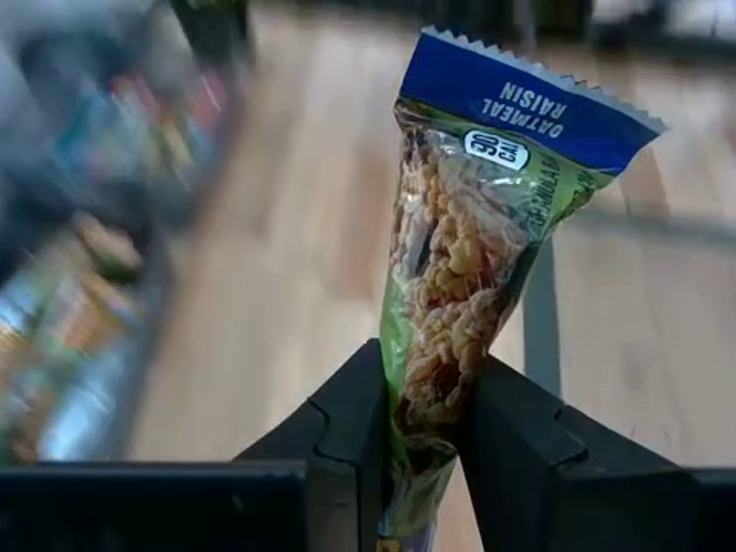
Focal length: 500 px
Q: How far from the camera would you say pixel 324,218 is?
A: Depth: 43 centimeters.
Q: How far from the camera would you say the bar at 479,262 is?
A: Depth: 8 centimeters.
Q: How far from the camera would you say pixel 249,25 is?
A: Depth: 53 centimeters.
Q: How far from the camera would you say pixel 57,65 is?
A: Depth: 46 centimeters.
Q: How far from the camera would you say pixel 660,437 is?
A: Depth: 34 centimeters.
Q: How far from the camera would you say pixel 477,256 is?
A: Depth: 8 centimeters.
